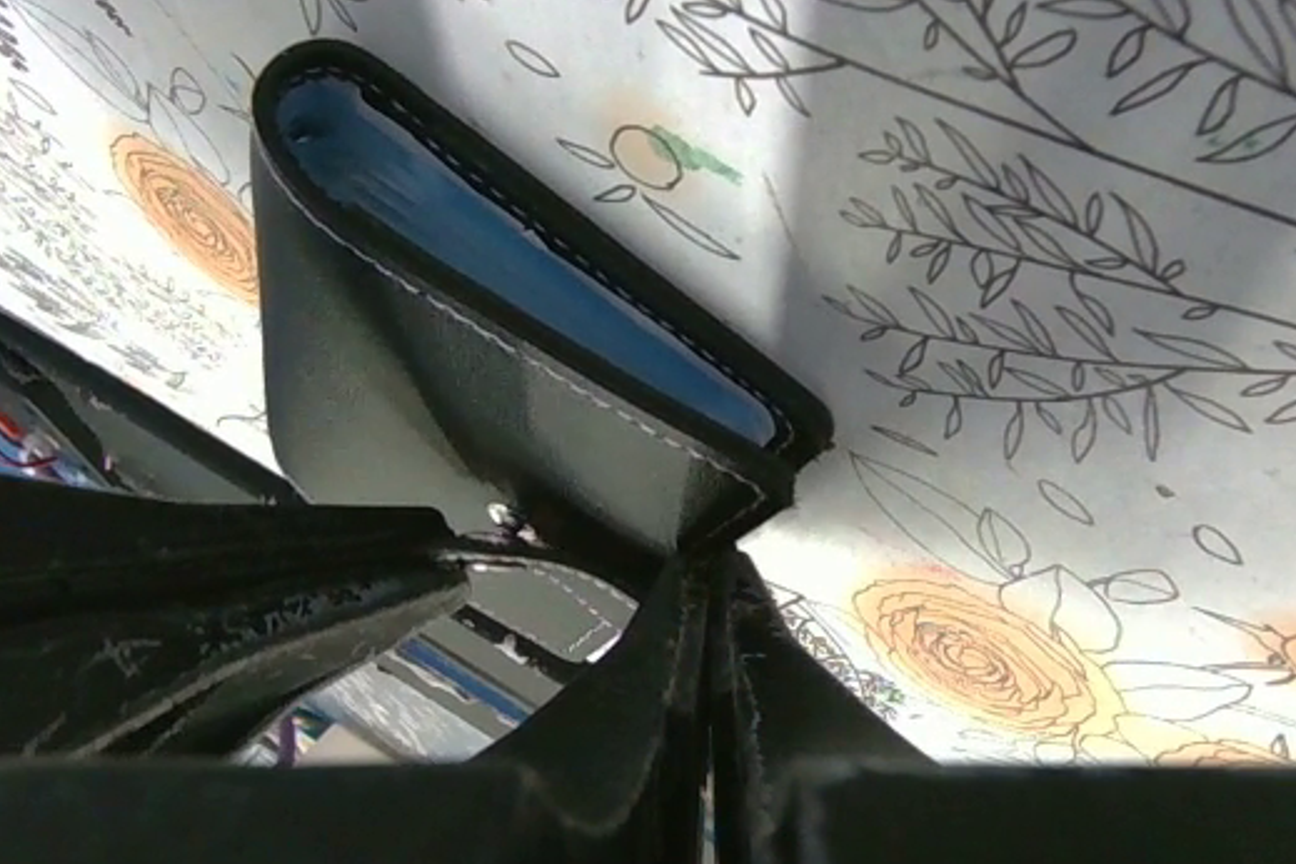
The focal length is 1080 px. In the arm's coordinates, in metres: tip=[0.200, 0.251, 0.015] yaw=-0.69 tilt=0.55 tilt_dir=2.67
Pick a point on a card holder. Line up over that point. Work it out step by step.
Card holder: at (498, 365)
Spot straight below the gripper: (756, 505)
Offset right in the image ≈ -0.026 m
Offset up in the image ≈ 0.034 m
Image right, in the arm's axes = (cos(yaw), sin(yaw)) = (cos(-0.69), sin(-0.69)) = (0.771, -0.637)
Image up, in the arm's axes = (-sin(yaw), cos(yaw)) = (0.637, 0.771)
Move = offset right · image right + offset up · image up = -0.026 · (0.771, -0.637) + 0.034 · (0.637, 0.771) = (0.002, 0.043) m
Target = tip + move = (0.200, 0.251) + (0.002, 0.043) = (0.202, 0.294) m
Distance to move = √(0.002² + 0.043²) = 0.043 m
Already lined up (within 0.02 m)? 0.043 ≥ 0.02, so no
